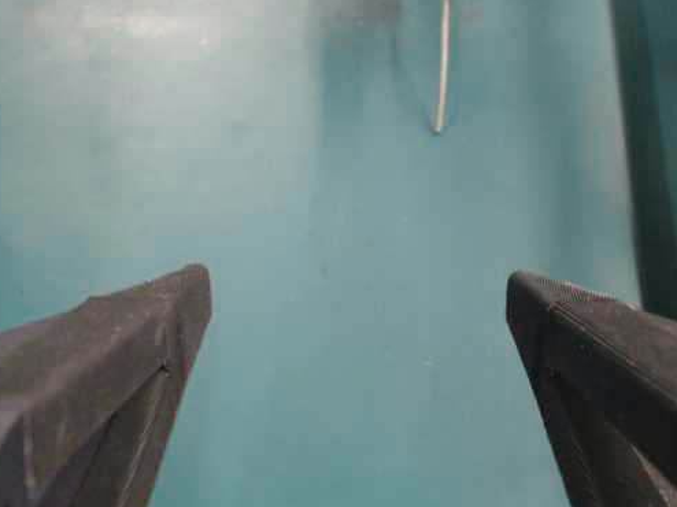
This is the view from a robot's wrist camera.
<question>what is distance of the spot at pixel column 67, row 436 to the camera
Answer in meters.</question>
<answer>Around 0.102m</answer>
<question>What distance is the spot at pixel column 137, row 469 from the camera at (meters)?</question>
<answer>Around 0.131m</answer>
<question>Is the spot at pixel column 236, row 178 located more distant from the camera compared to the spot at pixel column 657, row 399? (Y/N)</question>
<answer>Y</answer>
<question>quick q: the spot at pixel column 422, row 317 under 0.13m from the cam? (Y/N)</question>
<answer>N</answer>
